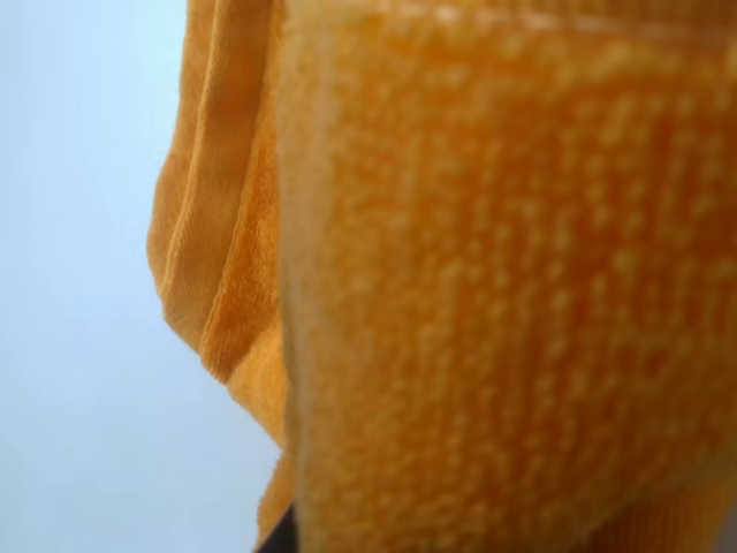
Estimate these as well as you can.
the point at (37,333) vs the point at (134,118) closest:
the point at (134,118)
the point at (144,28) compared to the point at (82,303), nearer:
the point at (144,28)
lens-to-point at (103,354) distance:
33.4 centimeters
